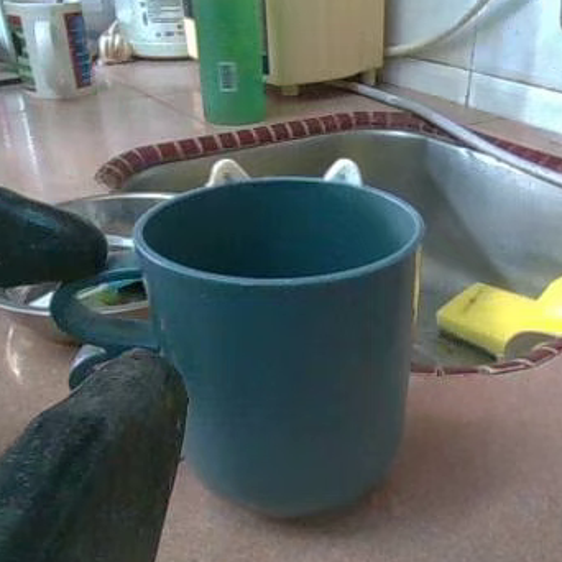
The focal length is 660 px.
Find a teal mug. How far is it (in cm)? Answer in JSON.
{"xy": [265, 321], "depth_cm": 16.3}
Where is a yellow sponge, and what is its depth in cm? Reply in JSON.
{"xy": [487, 317], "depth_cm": 59.4}
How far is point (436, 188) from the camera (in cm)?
67.4
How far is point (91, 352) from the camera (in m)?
0.21
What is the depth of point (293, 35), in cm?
67.9
